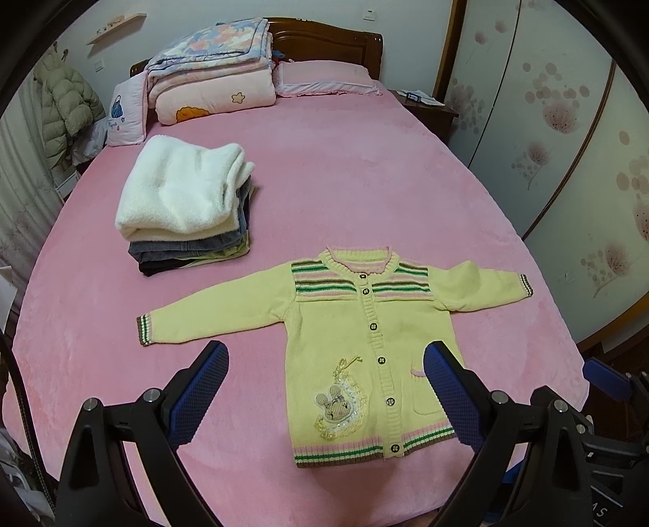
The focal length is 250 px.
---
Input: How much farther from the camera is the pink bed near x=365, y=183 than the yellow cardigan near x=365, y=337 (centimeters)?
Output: That's about 24.1 cm.
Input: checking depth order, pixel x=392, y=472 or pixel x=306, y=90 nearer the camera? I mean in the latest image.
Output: The nearer one is pixel x=392, y=472.
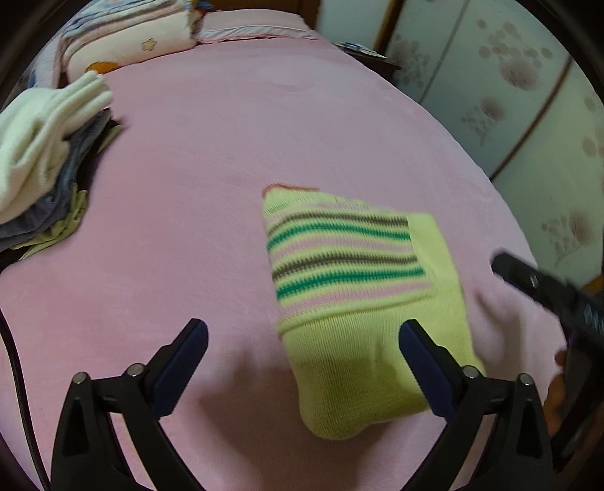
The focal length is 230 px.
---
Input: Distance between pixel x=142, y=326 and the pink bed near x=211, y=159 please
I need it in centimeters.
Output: Close to 21.3 cm.
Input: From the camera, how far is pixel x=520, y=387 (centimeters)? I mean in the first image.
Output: Maybe 30.5 cm.
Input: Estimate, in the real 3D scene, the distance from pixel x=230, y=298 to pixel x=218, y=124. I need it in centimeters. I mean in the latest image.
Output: Close to 27.7 cm.
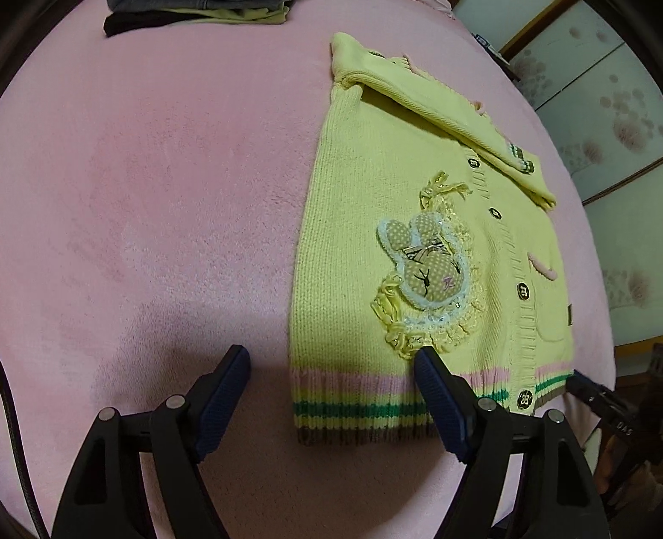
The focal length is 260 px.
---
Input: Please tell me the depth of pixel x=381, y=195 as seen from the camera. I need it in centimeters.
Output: Somewhere near 15.5 cm.
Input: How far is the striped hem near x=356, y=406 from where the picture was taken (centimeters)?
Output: Roughly 11.1 cm.
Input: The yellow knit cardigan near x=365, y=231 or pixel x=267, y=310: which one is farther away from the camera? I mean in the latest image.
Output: Farther: the yellow knit cardigan near x=365, y=231
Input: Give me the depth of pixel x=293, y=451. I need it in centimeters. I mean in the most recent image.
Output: Roughly 10.2 cm from the viewpoint.
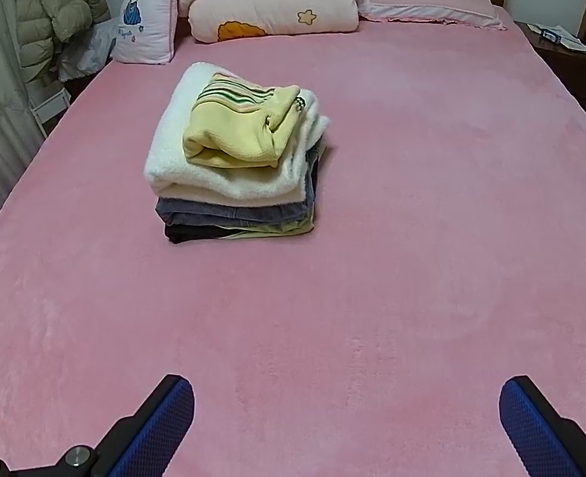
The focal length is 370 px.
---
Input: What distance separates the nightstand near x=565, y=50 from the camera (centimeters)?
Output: It's roughly 110.8 cm from the lens.
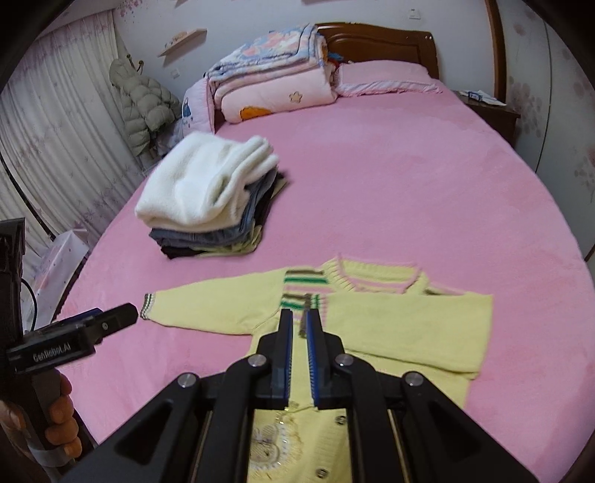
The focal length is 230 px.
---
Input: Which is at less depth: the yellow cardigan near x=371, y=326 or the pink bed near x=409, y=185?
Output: The yellow cardigan, by the look of it.
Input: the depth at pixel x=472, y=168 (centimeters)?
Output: Looks like 40.6 cm.
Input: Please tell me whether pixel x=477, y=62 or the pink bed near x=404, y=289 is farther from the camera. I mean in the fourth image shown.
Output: Pixel x=477, y=62 is the more distant one.
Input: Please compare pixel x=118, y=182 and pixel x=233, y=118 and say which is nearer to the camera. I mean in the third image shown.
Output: Pixel x=118, y=182, by the look of it.
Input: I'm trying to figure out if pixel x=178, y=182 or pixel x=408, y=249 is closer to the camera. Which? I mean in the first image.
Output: Pixel x=178, y=182, I think.
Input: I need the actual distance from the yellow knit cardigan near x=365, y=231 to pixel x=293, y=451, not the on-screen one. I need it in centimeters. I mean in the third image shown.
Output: roughly 12.0 cm
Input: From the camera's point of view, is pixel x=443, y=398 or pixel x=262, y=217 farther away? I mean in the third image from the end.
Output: Pixel x=262, y=217 is deeper.
